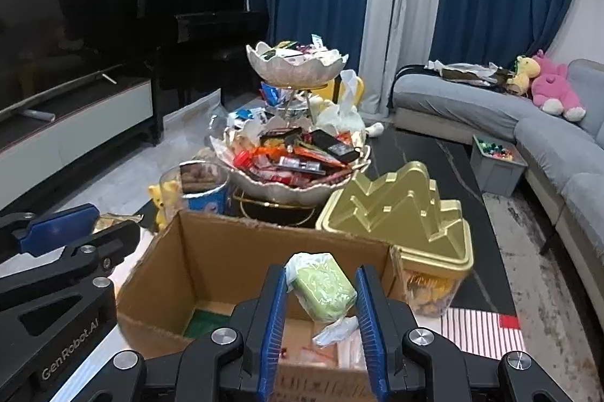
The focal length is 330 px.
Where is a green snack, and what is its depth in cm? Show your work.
Position in the image: (320, 283)
Opposite edges: (298, 298), (342, 271)
Apparent size = √((342 − 298)² + (298 − 271)²) = 52 px
Actual size ≈ 1.9 cm
Depth = focal length × actual size ÷ apparent size = 330 × 1.9 ÷ 52 = 12.1 cm
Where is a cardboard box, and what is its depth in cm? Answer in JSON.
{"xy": [207, 261], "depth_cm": 36.2}
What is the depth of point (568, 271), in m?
1.074
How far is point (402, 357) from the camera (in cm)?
7.2
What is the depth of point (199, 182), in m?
0.462
